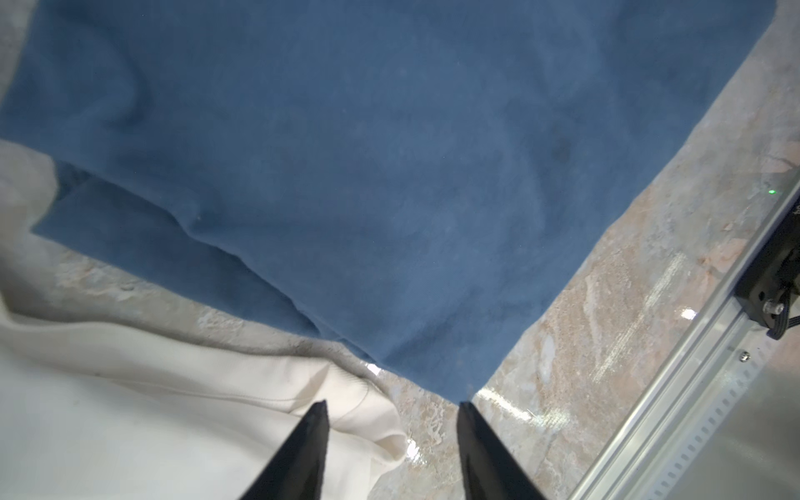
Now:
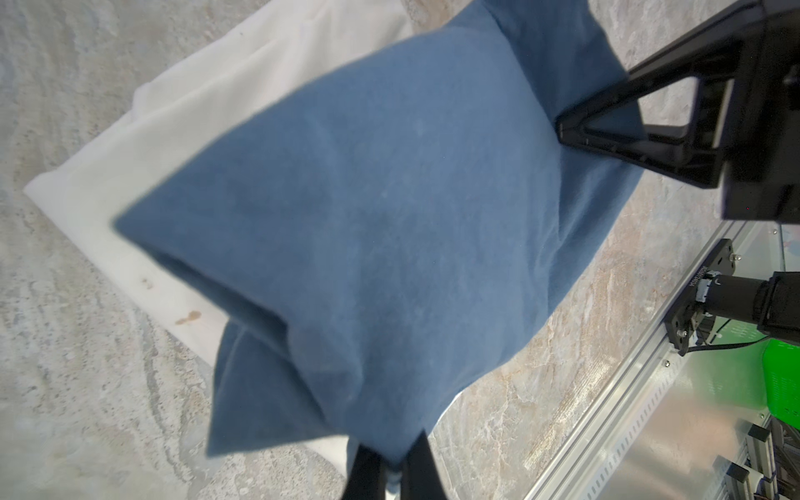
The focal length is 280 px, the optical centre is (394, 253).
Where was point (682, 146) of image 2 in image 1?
moved
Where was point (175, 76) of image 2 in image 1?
out of view
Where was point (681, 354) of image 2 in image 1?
[773, 334]
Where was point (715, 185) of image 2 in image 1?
moved
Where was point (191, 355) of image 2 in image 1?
out of view
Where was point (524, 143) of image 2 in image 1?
out of view
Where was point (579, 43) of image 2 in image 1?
out of view
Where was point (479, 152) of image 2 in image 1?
out of view
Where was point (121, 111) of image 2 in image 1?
out of view
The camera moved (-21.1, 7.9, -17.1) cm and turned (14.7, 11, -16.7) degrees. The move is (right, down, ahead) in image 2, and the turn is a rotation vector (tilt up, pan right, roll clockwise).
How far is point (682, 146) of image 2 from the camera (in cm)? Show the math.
In image 1: it moved, so can't triangulate
Estimated depth ≈ 14.6 cm
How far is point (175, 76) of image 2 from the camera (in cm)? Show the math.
In image 1: out of view, so can't triangulate
Estimated depth ≈ 16.5 cm
